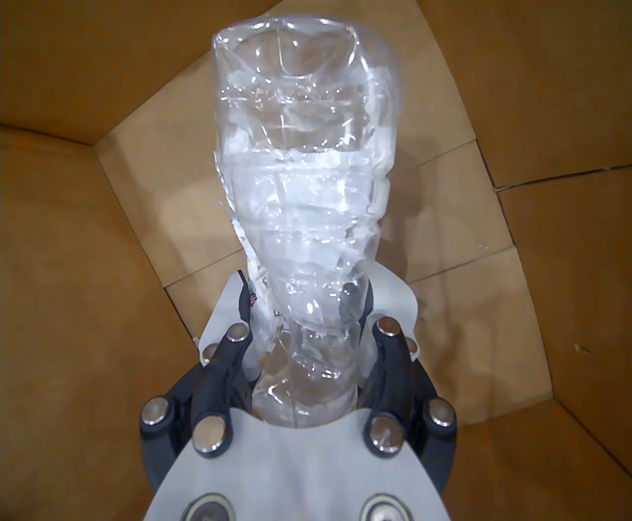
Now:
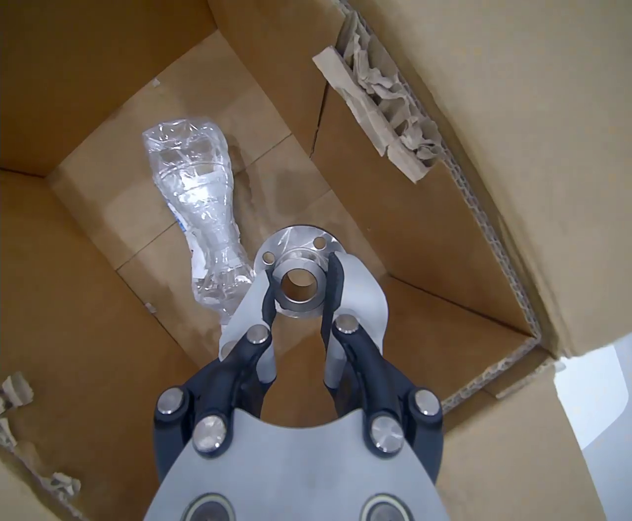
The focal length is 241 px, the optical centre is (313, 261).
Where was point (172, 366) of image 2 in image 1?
hidden
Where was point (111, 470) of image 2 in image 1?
out of view
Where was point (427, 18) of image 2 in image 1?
out of view
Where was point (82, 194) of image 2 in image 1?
[136, 177]
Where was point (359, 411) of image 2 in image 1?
on the gripper
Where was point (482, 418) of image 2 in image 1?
out of view
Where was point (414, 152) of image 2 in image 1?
out of view
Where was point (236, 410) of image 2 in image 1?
on the gripper
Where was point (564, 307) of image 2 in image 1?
out of view
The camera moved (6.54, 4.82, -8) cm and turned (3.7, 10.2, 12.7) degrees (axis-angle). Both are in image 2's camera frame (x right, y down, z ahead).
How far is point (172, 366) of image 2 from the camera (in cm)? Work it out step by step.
Match in image 1: hidden, so can't triangulate
Depth ≈ 21.8 cm
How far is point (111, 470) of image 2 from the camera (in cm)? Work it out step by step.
Match in image 1: out of view, so can't triangulate
Depth ≈ 13.1 cm
